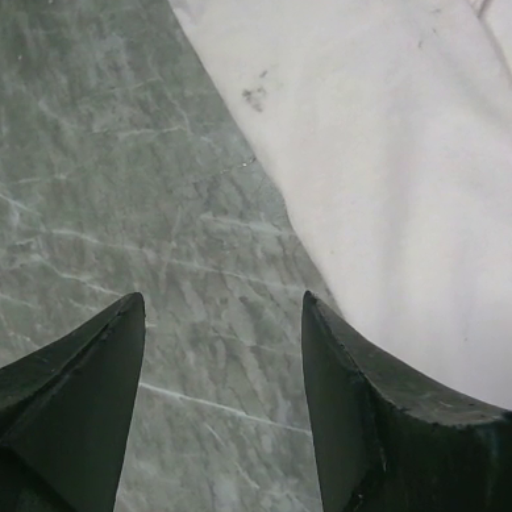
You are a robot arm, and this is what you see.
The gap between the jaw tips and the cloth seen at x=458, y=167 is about 14.2 cm.
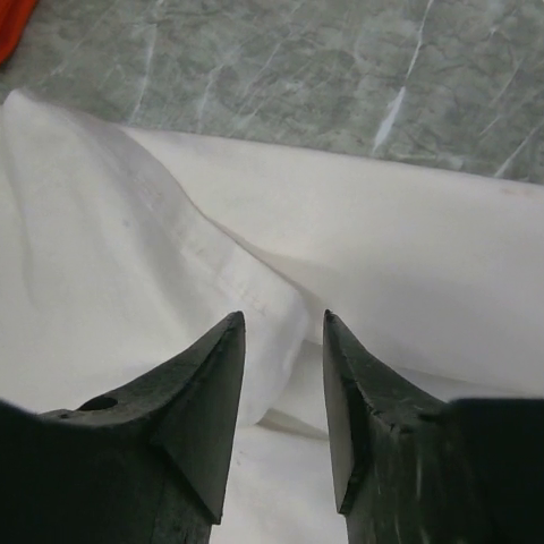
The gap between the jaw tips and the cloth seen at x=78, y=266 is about 12.9 cm.
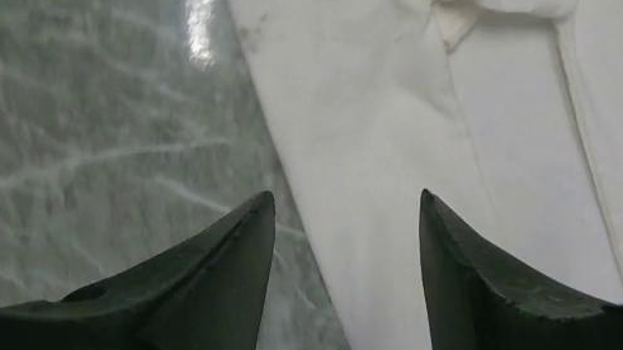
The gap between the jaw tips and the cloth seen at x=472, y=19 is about 17.8 cm.
